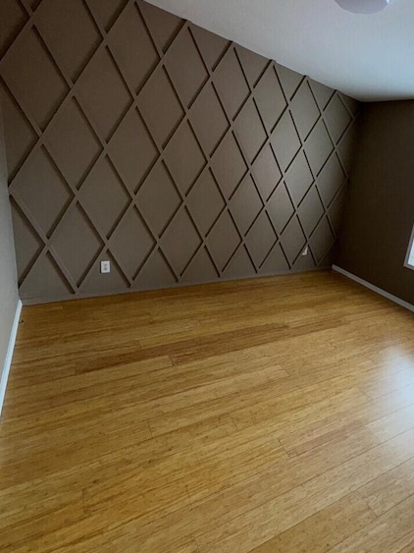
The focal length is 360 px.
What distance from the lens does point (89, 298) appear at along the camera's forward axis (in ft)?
11.1

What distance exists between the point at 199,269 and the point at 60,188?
1.49 meters

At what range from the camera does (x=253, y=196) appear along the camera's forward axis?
365cm

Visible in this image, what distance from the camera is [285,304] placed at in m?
3.49

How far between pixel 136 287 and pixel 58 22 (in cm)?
221

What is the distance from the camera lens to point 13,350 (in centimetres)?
265

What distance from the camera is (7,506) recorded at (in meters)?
1.66

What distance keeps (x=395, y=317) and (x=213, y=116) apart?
2.59 metres

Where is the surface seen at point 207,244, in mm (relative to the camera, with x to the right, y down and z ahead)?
(22, -349, 3654)

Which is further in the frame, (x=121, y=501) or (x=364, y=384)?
(x=364, y=384)

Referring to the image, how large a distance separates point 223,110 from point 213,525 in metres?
3.04

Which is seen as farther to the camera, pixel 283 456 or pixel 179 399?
pixel 179 399

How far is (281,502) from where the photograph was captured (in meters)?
1.67

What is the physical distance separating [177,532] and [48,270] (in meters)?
2.28

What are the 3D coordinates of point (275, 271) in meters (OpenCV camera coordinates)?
(0.82, -0.08, 4.17)

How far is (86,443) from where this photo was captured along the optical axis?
1.95m

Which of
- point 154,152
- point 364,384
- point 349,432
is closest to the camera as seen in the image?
point 349,432

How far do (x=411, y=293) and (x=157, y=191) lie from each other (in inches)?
107

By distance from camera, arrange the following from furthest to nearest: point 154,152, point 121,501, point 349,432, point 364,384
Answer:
point 154,152 > point 364,384 > point 349,432 > point 121,501

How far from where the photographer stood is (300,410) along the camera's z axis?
2.18 m

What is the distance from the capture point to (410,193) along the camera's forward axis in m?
3.36

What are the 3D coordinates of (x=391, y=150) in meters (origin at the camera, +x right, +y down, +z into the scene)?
(1.98, -1.34, 3.49)

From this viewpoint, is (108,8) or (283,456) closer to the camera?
(283,456)
